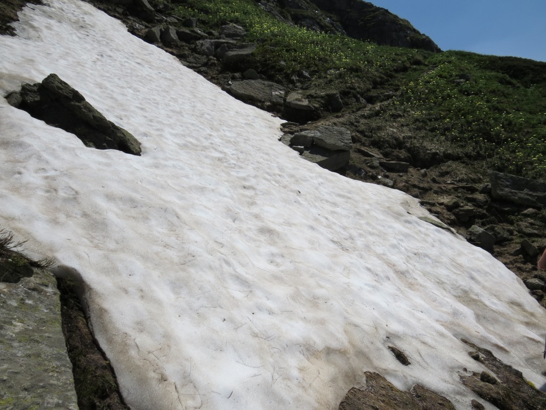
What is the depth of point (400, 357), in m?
4.68
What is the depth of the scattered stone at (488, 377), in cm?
474.6
